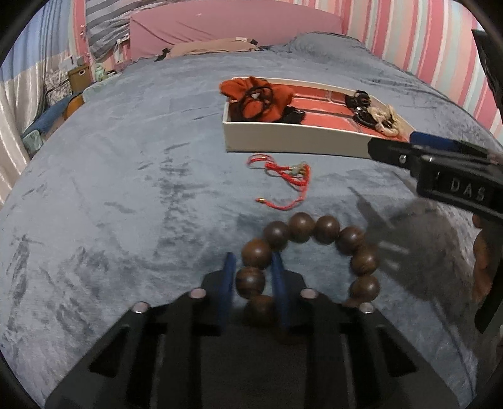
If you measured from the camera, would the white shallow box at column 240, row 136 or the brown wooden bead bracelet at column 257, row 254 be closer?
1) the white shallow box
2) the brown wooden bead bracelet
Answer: 2
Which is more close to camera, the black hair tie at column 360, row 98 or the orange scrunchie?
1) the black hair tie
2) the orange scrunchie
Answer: 2
